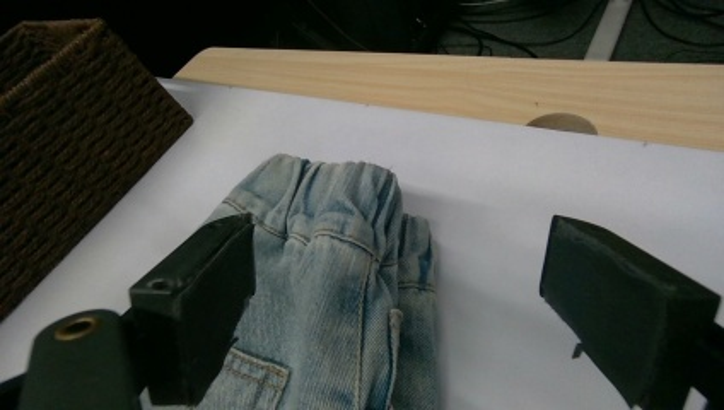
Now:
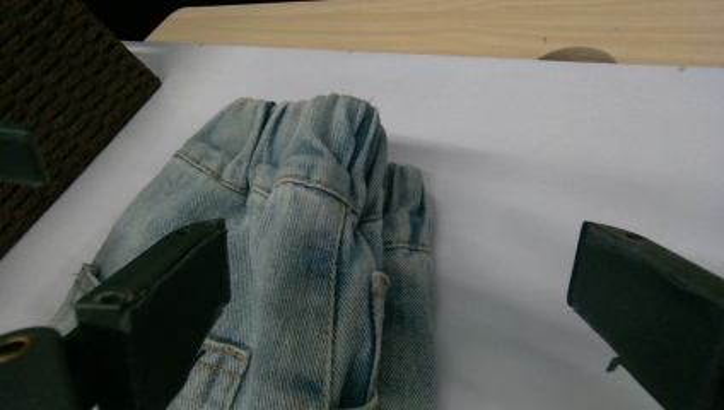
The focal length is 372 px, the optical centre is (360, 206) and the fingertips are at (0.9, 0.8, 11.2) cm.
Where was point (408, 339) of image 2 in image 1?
[416, 363]
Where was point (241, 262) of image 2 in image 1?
[281, 295]
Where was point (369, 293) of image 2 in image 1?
[388, 326]
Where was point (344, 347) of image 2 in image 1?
[368, 369]
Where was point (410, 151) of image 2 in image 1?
[419, 200]
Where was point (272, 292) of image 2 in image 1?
[315, 324]
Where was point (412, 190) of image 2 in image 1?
[421, 238]
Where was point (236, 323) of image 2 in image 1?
[277, 346]
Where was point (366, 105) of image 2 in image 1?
[387, 172]
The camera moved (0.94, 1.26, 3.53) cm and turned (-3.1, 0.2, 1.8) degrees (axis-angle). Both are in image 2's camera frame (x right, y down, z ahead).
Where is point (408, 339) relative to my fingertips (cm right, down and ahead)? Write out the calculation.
In image 1: (416, 363)
Lens distortion: small
With the camera's turn undone = (416, 363) rotated by (3.1, -0.2, -1.8) degrees = (418, 338)
Disparity in x = 418 − 408 = 10 px
Pixels from centre = 418 − 360 = 58 px
Depth = (focal length × move right − pixels from centre × move ahead) / disparity = (372 × 0.94 − 58 × 3.53) / 10 = (349.68 − 204.74) / 10 = 144.94 / 10 = 14.5 cm
Right of the camera = (x − centre x) × depth / focal length = (408 − 360) × 14.5 / 372 = 1.9 cm
Down from the camera = (y − centre y) × depth / focal length = (339 − 206) × 14.5 / 372 = 5.2 cm
Offset = (right, down, depth) − fingertips = (1.9, 5.2, 14.5) − (0.9, 0.8, 11.2) = (1.0, 4.4, 3.3) cm
Would the fingertips close on that exact spot? no
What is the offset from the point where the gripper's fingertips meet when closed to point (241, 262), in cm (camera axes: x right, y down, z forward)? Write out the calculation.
In image 1: (281, 295)
Lens distortion: small
With the camera's turn undone = (281, 295) rotated by (3.1, -0.2, -1.8) degrees = (283, 276)
Disparity in x = 283 − 241 = 42 px
Pixels from centre = 283 − 360 = -77 px
Depth = (focal length × move right − pixels from centre × move ahead) / disparity = (372 × 0.94 − (-77) × 3.53) / 42 = (349.68 − (-271.81)) / 42 = 621.49 / 42 = 14.8 cm
Right of the camera = (x − centre x) × depth / focal length = (241 − 360) × 14.8 / 372 = -4.7 cm
Down from the camera = (y − centre y) × depth / focal length = (262 − 206) × 14.8 / 372 = 2.2 cm
Offset = (right, down, depth) − fingertips = (-4.7, 2.2, 14.8) − (0.9, 0.8, 11.2) = (-5.6, 1.4, 3.6) cm
Would the fingertips close on that exact spot? no
